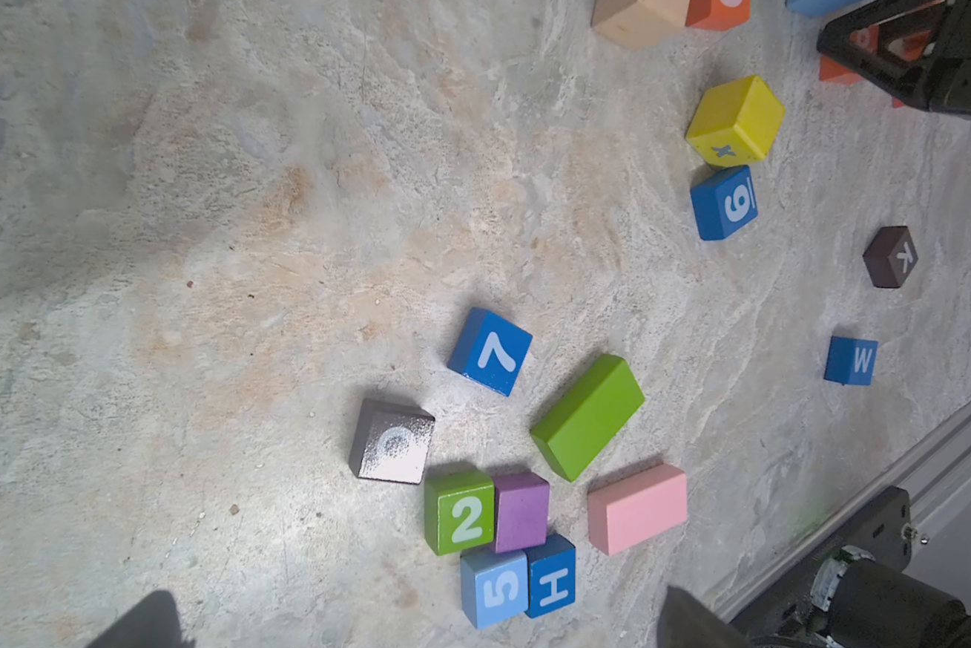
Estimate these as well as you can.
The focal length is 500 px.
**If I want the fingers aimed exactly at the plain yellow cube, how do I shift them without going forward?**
right: 157mm and up: 61mm

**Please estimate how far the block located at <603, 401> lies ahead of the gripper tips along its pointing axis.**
145mm

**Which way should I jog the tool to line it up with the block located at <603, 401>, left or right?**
right

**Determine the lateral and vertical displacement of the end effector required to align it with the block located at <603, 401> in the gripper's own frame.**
right: 91mm and down: 59mm

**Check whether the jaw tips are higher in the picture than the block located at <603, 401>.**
no

